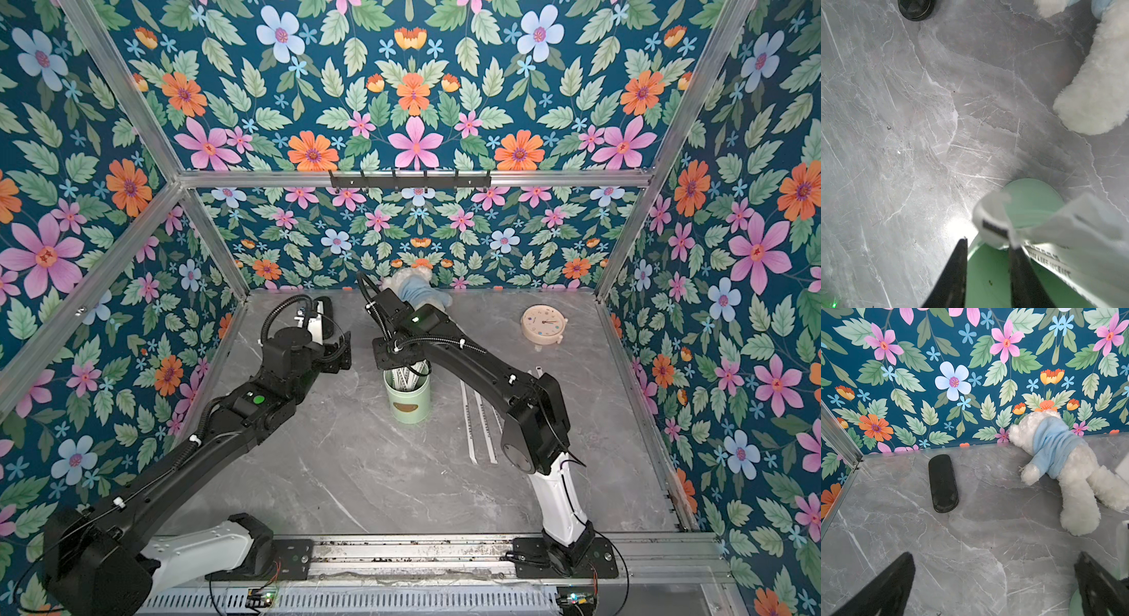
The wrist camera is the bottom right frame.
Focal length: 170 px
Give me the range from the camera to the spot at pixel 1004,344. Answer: about 377 millimetres
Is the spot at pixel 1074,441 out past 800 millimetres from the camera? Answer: nope
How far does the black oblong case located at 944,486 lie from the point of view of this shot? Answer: about 419 millimetres
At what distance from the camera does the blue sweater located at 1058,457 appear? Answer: about 355 millimetres
